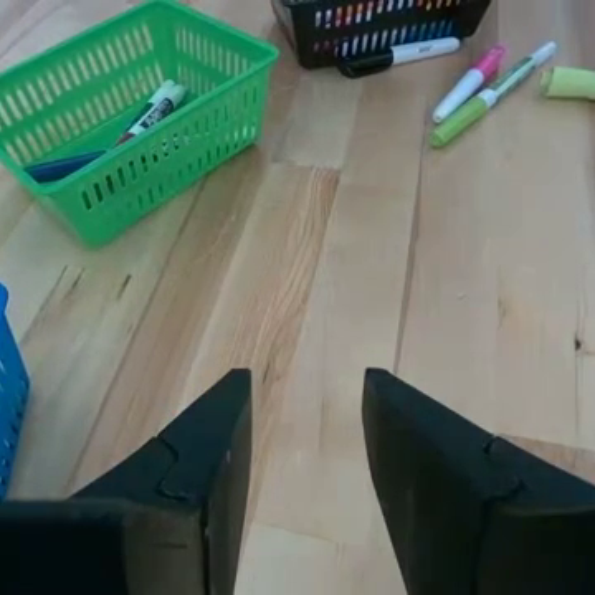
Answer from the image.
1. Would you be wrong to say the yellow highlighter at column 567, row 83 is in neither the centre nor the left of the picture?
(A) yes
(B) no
B
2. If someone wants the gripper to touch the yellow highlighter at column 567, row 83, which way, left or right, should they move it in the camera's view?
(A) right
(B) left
A
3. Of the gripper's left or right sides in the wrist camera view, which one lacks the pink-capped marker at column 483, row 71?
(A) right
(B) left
B
